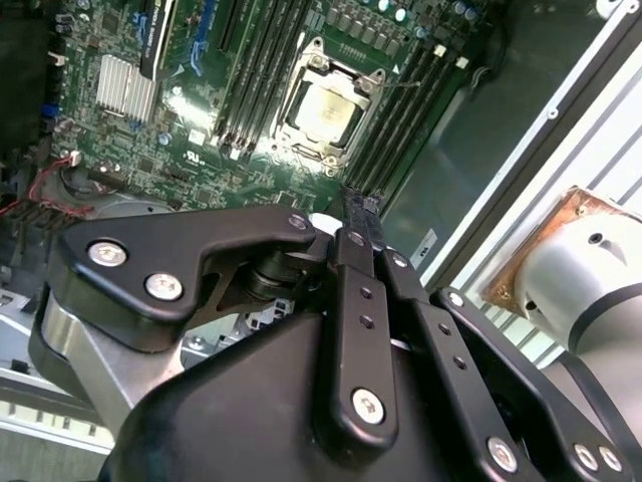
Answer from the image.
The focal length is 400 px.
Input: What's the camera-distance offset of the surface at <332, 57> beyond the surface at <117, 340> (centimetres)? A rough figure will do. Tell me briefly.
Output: Just about 25cm.
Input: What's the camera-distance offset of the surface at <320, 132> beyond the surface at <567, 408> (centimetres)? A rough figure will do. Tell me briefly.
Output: Just about 25cm.
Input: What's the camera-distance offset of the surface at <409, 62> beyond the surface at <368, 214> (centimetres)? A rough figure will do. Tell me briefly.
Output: Just about 17cm.
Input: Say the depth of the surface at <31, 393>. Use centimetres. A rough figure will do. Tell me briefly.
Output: Estimated at 30cm.
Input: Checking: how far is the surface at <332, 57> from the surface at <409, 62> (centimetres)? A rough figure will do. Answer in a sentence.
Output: That's roughly 6cm.
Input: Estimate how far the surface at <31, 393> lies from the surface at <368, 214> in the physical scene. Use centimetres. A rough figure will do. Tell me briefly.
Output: About 31cm, straight-line.
